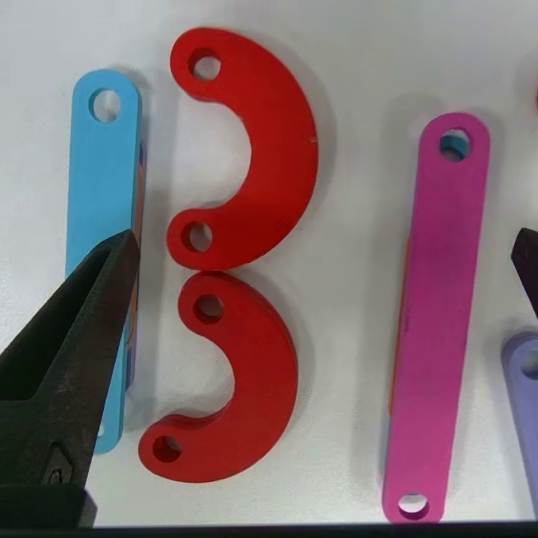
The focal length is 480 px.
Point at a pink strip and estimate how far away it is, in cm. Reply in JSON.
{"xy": [449, 185], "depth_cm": 14.2}
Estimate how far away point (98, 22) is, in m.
0.150
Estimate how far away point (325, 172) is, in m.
0.151
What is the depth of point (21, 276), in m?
0.163
